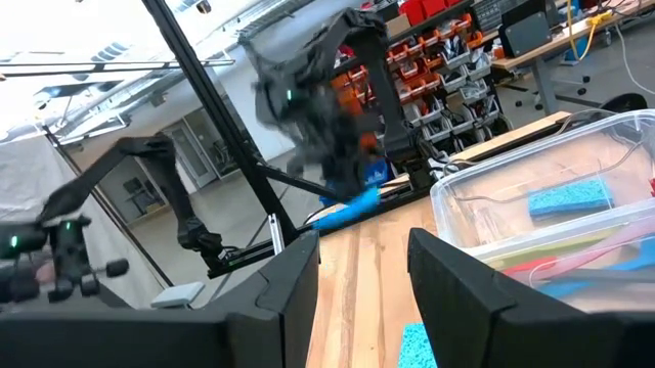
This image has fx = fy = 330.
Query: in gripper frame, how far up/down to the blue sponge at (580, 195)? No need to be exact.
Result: 10 centimeters down
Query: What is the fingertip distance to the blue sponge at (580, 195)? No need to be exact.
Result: roughly 43 centimeters
